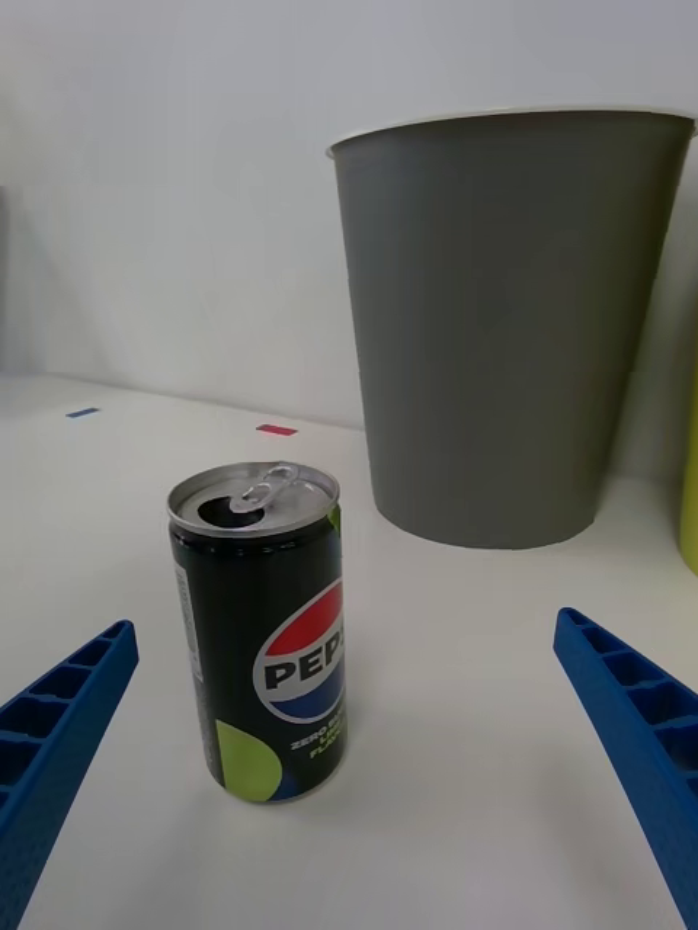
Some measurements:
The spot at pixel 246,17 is 369 millimeters above the table.
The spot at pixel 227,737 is 29 millimeters above the table.
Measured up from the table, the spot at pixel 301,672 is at 53 millimeters.
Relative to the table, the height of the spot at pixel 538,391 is 98 millimeters.
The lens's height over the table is 172 millimeters.
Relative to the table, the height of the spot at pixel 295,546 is 96 millimeters.
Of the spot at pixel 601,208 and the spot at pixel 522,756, the spot at pixel 522,756 is lower.
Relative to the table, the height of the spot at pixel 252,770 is 17 millimeters.
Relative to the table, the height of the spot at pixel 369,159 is 213 millimeters.
